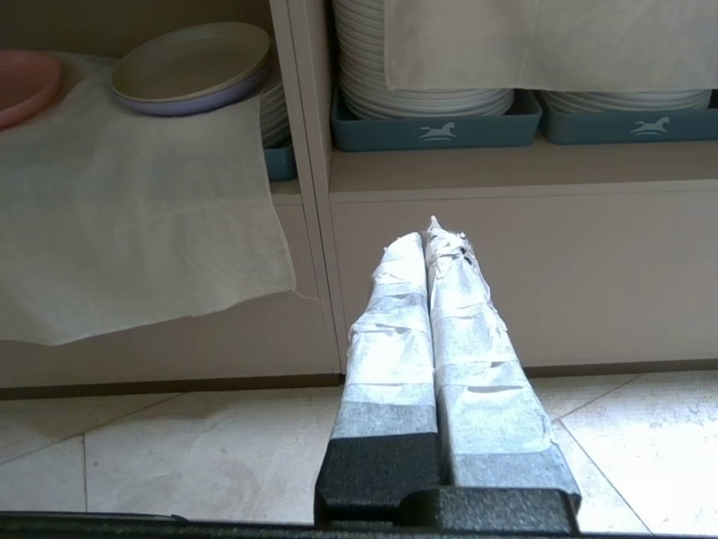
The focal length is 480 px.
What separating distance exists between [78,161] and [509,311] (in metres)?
0.566

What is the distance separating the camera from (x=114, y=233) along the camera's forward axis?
56.8 centimetres

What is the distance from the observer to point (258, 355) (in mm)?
761

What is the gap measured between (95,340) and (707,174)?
2.772ft

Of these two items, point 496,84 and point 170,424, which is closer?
point 496,84

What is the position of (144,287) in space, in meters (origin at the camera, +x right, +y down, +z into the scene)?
(-0.261, 0.022, 0.601)

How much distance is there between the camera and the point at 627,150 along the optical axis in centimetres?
57.0

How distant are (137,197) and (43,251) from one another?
0.143m

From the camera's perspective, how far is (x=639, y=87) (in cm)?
53.7

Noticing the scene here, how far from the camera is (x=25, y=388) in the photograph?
83.2cm

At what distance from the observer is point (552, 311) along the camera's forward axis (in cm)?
67.1

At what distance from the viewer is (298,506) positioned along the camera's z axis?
0.689m

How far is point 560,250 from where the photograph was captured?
23.36 inches

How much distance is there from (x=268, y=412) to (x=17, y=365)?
0.398m

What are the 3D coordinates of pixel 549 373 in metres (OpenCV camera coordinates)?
(0.318, 0.175, 0.789)

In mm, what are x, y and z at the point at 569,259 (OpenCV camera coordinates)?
(269, -13, 603)

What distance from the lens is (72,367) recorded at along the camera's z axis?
786mm

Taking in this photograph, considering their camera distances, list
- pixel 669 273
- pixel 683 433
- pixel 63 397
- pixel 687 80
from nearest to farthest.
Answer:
pixel 687 80
pixel 669 273
pixel 683 433
pixel 63 397

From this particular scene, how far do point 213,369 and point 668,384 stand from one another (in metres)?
0.747

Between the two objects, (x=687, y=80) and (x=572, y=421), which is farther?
(x=572, y=421)

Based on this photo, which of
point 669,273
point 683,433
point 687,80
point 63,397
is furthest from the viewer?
point 63,397

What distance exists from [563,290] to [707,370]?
1.212 feet
